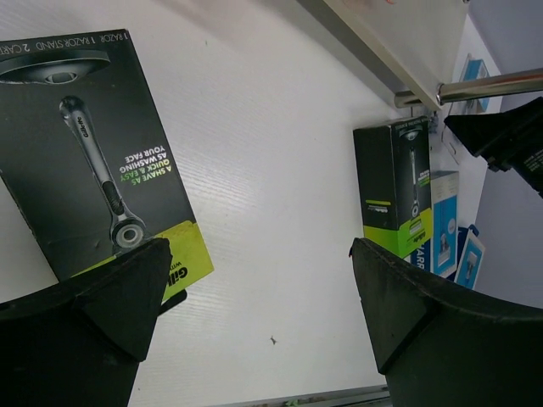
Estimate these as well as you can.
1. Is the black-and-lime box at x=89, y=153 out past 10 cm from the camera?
yes
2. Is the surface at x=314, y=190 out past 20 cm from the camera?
yes
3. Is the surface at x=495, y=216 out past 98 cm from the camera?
no
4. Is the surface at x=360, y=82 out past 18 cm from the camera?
yes
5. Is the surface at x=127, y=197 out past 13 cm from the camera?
yes
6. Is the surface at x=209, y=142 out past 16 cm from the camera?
yes
